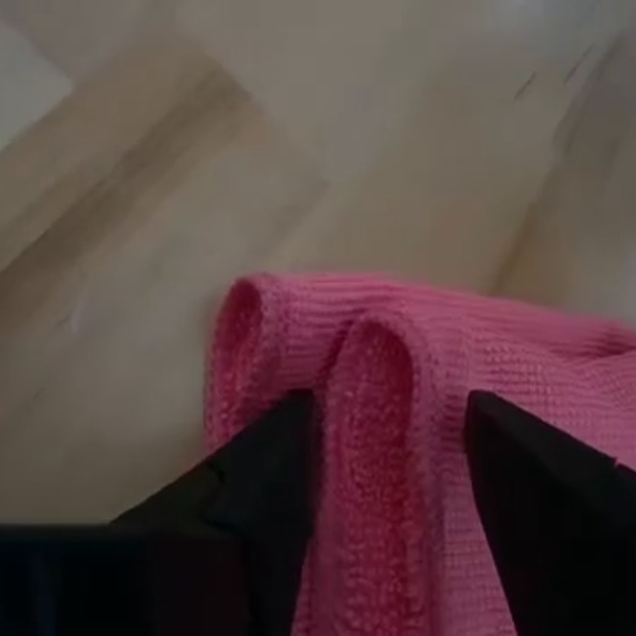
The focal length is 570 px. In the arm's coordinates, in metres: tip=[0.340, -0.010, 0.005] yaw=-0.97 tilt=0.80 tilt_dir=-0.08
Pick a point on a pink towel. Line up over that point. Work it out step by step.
Pink towel: at (380, 382)
Going straight down, the gripper lands at: (402, 424)
Gap right in the picture ≈ -0.006 m
Gap up in the picture ≈ 0.007 m
Picture right, in the arm's axes = (cos(yaw), sin(yaw)) = (cos(-0.97), sin(-0.97)) = (0.565, -0.825)
Picture up, in the arm's axes = (-sin(yaw), cos(yaw)) = (0.825, 0.565)
Move = gap right × picture right + gap up × picture up = -0.006 × (0.565, -0.825) + 0.007 × (0.825, 0.565) = (0.002, 0.009) m
Goal = tip + move = (0.340, -0.010) + (0.002, 0.009) = (0.342, -0.001) m
Distance to move = √(0.002² + 0.009²) = 0.009 m
Already lined up (within 0.02 m)? 0.009 < 0.02, so yes
